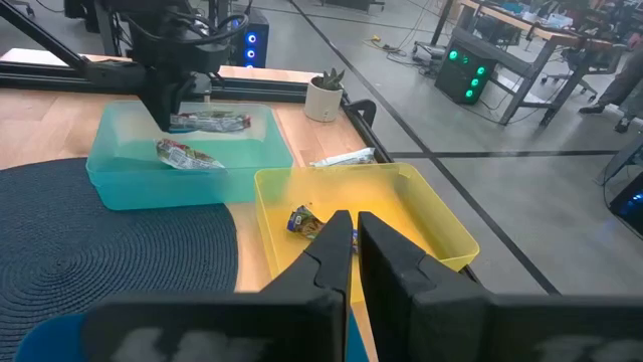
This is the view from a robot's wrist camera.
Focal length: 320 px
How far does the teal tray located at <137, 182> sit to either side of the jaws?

Approximately 23.7 centimetres to the left.

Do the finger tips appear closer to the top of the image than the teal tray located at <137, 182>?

No.

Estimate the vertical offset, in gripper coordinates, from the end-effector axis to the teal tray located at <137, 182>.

The gripper's vertical error to the teal tray located at <137, 182>, expressed in its own frame, is 8.8 centimetres down.

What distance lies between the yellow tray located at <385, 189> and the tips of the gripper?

43.8 centimetres away.

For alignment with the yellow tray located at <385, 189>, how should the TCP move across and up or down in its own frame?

It's 9.5 centimetres to the right and 15.0 centimetres down in the gripper's frame.

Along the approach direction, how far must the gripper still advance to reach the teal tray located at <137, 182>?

27.1 centimetres or so.

